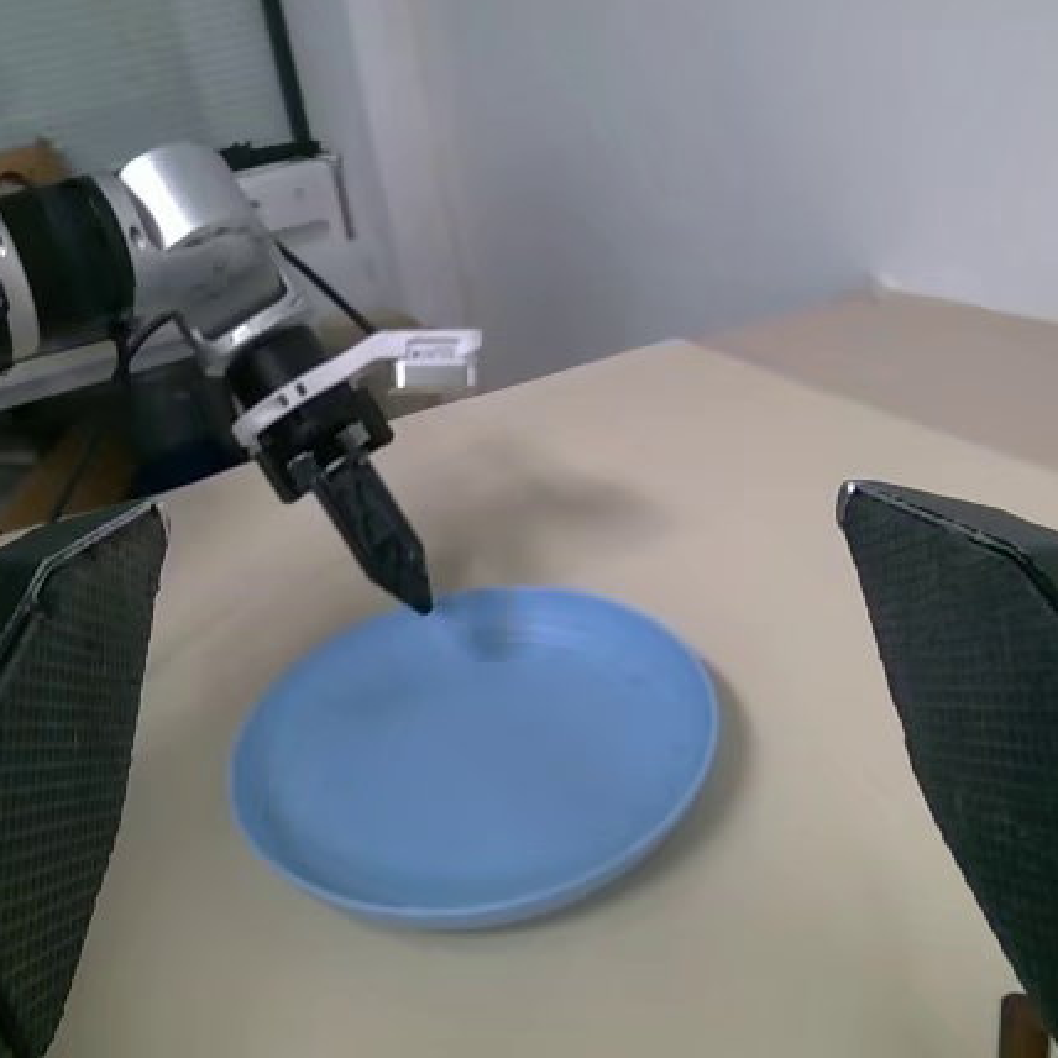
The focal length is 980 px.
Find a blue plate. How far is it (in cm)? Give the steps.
Location: (463, 767)
Edges: (237, 820), (714, 701)
Apparent span = sqrt((714 - 237)^2 + (820 - 701)^2) = 492 px
True span: about 17.9 cm
Depth = focal length * true span / apparent span = 980 * 17.9 / 492 = 35.7 cm
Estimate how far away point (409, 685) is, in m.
0.430
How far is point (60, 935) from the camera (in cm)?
7.0
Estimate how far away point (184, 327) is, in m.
0.445
